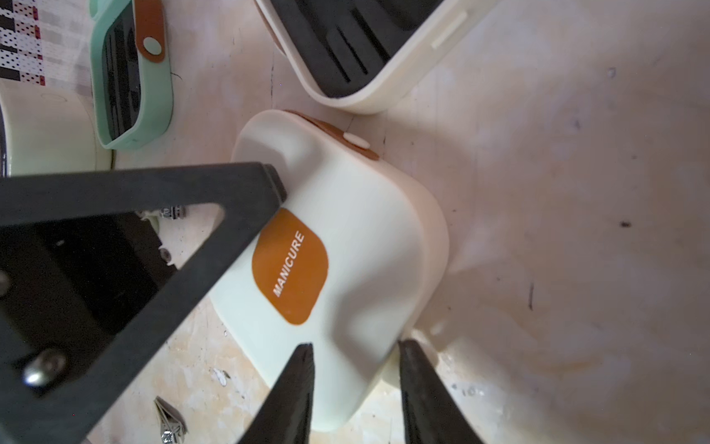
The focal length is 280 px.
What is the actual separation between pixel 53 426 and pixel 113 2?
0.954ft

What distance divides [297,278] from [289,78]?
101 mm

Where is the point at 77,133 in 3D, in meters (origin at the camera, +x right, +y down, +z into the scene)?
(-0.273, -0.082, 0.267)

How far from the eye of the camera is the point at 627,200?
0.08 meters

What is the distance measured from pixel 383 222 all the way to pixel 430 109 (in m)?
0.05

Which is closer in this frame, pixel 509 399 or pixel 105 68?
pixel 509 399

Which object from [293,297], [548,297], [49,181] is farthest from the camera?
[293,297]

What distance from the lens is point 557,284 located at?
0.09 meters

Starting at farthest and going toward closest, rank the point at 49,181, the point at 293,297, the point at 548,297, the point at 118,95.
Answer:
the point at 118,95 → the point at 293,297 → the point at 548,297 → the point at 49,181

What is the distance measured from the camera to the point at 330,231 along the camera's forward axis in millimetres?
108

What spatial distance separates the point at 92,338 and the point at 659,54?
17.3 cm

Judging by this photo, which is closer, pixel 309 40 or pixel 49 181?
pixel 49 181

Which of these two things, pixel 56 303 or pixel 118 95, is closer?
pixel 56 303

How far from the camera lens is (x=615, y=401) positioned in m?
0.09

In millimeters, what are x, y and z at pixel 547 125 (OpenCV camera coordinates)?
(62, -29, 90)

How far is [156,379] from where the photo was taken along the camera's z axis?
0.27 m

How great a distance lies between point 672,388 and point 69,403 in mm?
160

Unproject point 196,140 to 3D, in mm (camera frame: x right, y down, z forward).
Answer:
(-118, -57, 204)

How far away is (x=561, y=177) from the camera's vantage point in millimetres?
90

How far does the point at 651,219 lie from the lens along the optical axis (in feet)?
0.26

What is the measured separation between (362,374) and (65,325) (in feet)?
0.29

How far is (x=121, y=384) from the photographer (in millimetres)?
76

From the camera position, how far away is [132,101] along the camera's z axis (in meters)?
0.23
